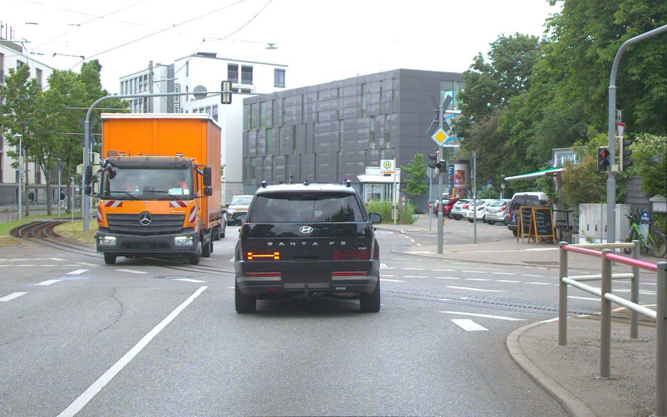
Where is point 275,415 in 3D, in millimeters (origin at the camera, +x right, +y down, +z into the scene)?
(-381, 1439, 8175)

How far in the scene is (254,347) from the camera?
11.9 metres

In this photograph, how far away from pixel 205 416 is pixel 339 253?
628cm

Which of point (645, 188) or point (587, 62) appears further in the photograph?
point (587, 62)

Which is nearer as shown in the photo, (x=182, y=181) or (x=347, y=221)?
(x=347, y=221)

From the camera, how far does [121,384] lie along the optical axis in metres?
9.59

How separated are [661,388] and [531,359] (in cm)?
175

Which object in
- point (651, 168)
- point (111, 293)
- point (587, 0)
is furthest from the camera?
point (587, 0)

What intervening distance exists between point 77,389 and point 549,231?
31378mm

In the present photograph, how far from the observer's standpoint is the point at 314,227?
14242 mm

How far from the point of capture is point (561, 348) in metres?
11.2

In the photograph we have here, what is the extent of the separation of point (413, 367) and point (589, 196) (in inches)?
1094

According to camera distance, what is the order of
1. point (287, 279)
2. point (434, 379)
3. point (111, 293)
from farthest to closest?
point (111, 293) > point (287, 279) > point (434, 379)

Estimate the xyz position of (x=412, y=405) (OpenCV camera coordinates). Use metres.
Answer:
(0.58, 1.43, 8.49)

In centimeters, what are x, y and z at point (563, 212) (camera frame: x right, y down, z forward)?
(782, 26, 3999)

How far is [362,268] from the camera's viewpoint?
14505 mm

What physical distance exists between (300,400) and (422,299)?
9.62m

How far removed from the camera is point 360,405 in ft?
27.9

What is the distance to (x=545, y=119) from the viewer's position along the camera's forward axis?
6763 centimetres

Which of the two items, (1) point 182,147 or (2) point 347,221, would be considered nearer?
(2) point 347,221

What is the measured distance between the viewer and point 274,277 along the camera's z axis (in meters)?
14.3

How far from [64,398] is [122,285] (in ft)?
40.2

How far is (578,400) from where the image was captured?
8.18 m
